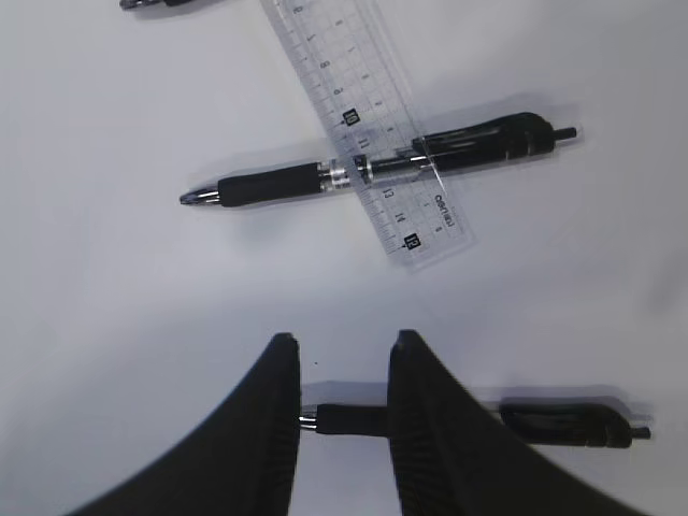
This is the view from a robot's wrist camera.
How far must the end effector move forward until its tips are level with the pen near (521, 134)?
8.5 centimetres
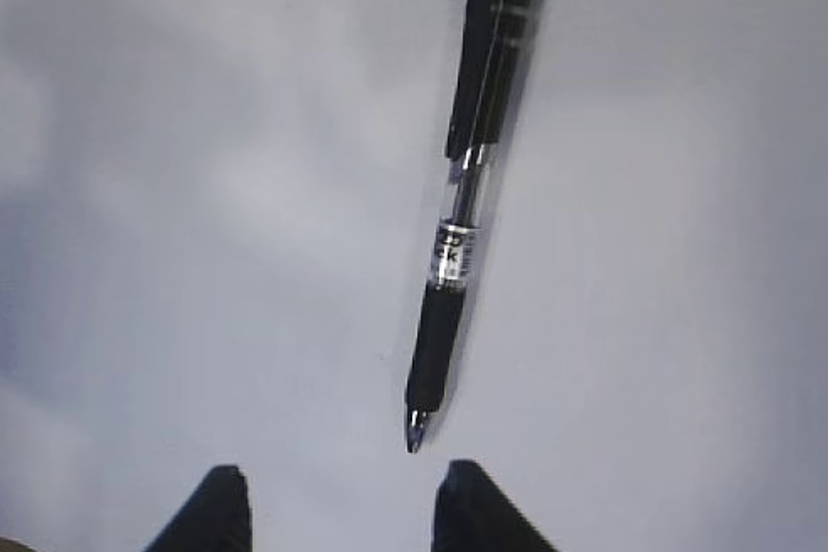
How far must the end effector move forward until its tips are level with the pen barrel near (443, 303)?
11.5 centimetres
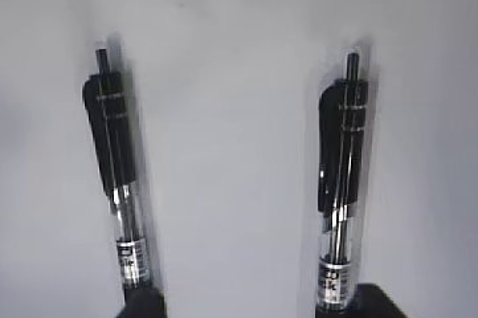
How far must the end effector move forward until its tips are level with the pen near (340, 102)?
10.5 centimetres
